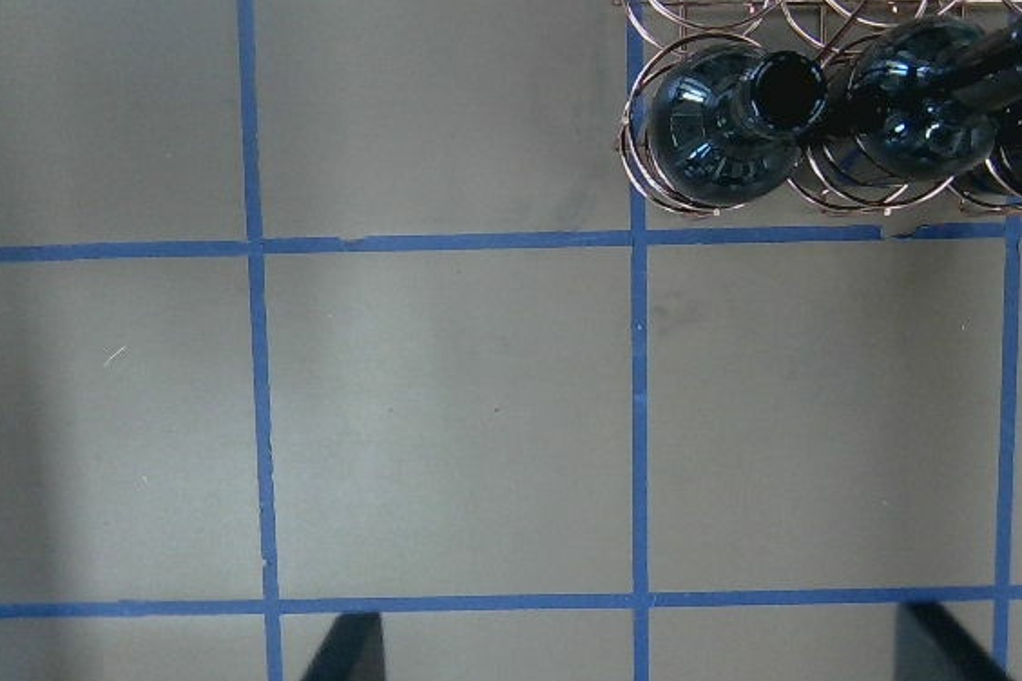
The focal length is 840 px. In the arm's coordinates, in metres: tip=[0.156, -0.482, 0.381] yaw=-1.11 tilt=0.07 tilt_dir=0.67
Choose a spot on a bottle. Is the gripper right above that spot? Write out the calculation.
Bottle: pixel (702, 113)
Where the gripper would land: (600, 391)
Offset right in the image ~ 0.041 m
Offset up in the image ~ 0.138 m
Image right, in the arm's axes = (cos(yaw), sin(yaw)) = (cos(-1.11), sin(-1.11)) = (0.445, -0.896)
Image up, in the arm's axes = (-sin(yaw), cos(yaw)) = (0.896, 0.445)
Move = offset right * image right + offset up * image up = 0.041 * (0.445, -0.896) + 0.138 * (0.896, 0.445) = (0.142, 0.025) m
Goal = tip + move = (0.156, -0.482) + (0.142, 0.025) = (0.298, -0.457) m
Distance to move = sqrt(0.142**2 + 0.025**2) = 0.144 m
Lined up (within 0.02 m)? 0.144 >= 0.02, so no
